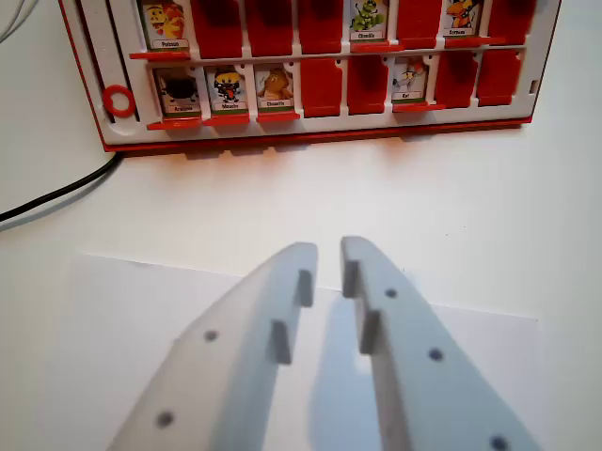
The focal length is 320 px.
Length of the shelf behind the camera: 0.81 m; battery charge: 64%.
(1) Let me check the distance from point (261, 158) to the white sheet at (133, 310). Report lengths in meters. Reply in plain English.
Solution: Close to 0.130 metres.
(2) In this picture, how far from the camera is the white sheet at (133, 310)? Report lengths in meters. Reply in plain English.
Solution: The camera is 0.200 metres from the white sheet at (133, 310).
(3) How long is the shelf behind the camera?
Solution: The shelf behind the camera is 0.81 m long.
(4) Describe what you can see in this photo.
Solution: A two-fingered gripper reaches in over a pale surface with a white sheet lying on it. At the top is a red and white game board with rows of small flaps, some showing cartoon character pictures and others plain red. A black cable runs along the left side.
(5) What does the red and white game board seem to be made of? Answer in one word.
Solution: Plastic
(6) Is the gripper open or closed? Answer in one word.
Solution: Open
